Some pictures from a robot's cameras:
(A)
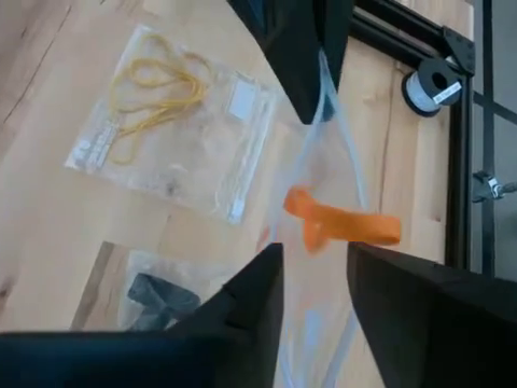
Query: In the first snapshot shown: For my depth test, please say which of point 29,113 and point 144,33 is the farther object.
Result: point 144,33
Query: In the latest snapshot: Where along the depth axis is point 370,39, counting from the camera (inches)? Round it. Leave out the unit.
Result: 17
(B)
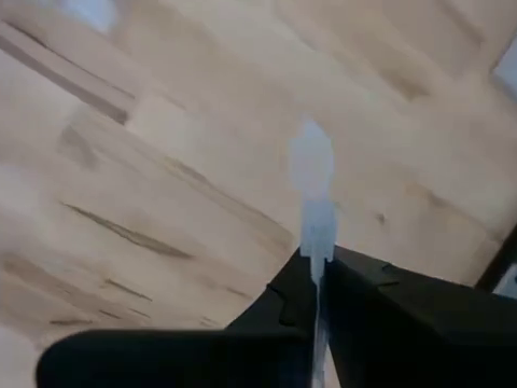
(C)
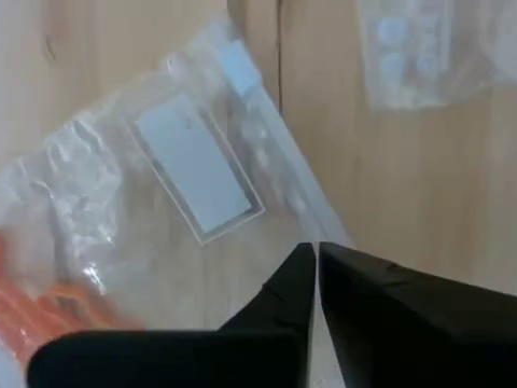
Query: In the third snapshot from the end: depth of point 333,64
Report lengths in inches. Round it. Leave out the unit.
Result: 5
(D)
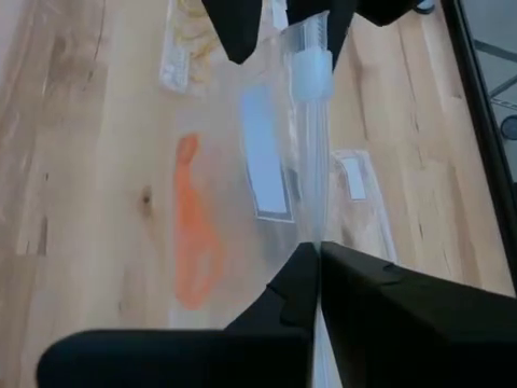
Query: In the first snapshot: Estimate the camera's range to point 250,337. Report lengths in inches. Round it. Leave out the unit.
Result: 2
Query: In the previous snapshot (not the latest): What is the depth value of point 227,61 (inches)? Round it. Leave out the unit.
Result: 5
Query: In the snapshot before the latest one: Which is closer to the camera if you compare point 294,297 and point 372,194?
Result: point 294,297
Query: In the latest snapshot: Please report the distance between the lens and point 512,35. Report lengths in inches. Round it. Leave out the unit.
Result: 78
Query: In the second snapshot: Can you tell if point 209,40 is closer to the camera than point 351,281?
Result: No
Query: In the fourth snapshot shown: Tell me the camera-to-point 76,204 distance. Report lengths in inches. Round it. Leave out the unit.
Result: 11
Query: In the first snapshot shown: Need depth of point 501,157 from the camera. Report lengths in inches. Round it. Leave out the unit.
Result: 61
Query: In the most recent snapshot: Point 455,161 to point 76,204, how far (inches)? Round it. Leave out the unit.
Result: 16
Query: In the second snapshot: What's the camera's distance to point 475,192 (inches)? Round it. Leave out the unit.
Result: 11
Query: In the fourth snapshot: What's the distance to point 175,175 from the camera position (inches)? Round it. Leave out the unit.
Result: 12
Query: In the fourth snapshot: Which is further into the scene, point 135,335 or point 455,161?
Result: point 455,161
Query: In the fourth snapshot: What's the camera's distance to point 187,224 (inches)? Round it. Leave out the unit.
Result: 12
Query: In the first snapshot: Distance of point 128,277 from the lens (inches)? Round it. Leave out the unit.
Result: 11
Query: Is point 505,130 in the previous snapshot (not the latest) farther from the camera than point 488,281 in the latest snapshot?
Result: No
